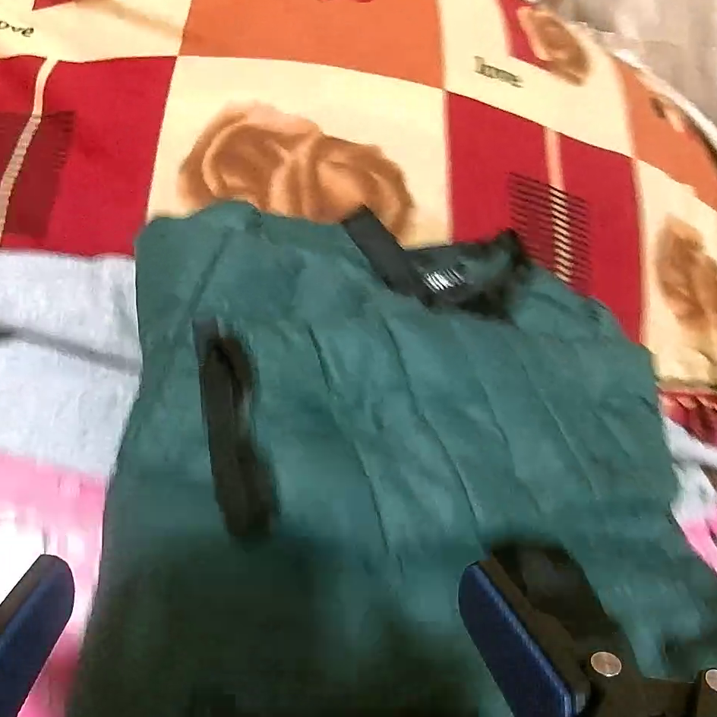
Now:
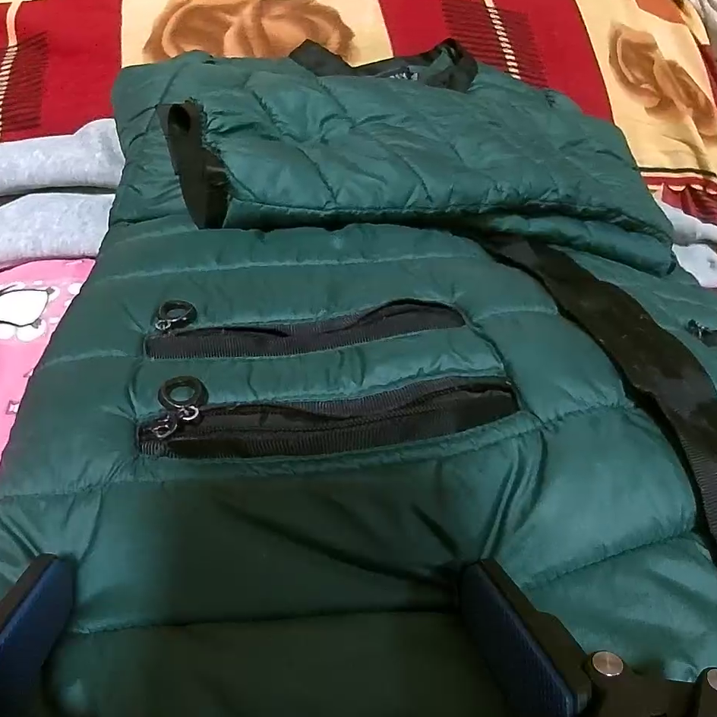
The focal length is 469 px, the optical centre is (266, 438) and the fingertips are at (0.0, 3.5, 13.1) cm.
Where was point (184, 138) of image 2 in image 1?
[221, 384]
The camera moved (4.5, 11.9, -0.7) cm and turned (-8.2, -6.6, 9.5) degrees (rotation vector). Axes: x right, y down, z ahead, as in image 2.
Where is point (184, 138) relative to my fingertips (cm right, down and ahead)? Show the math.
In image 1: (221, 384)
Lens distortion: too large to triangulate
Depth ≈ 22.3 cm
Right of the camera ≈ -4.7 cm
Down from the camera ≈ -17.0 cm
From the fingertips = (right, down, depth) − fingertips = (-4.7, -17.0, 22.3) − (0.0, 3.5, 13.1) = (-4.7, -20.5, 9.2) cm
Would the fingertips close on that exact spot? no
